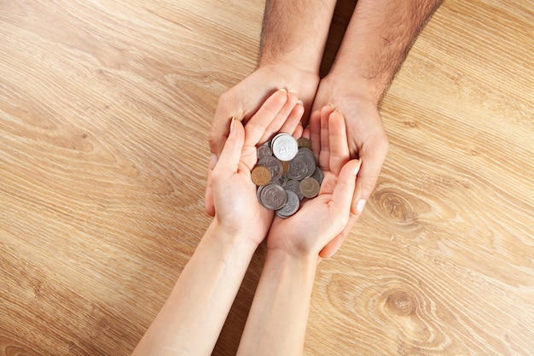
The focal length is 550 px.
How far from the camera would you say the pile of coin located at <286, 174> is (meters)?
0.680 m
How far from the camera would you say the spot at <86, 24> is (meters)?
0.775 m
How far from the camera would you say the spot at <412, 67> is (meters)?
0.752 m
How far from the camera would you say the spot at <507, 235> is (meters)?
0.705 m
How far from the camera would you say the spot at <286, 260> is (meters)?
0.630 m
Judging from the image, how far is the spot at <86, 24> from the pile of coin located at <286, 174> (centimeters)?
36.1 cm
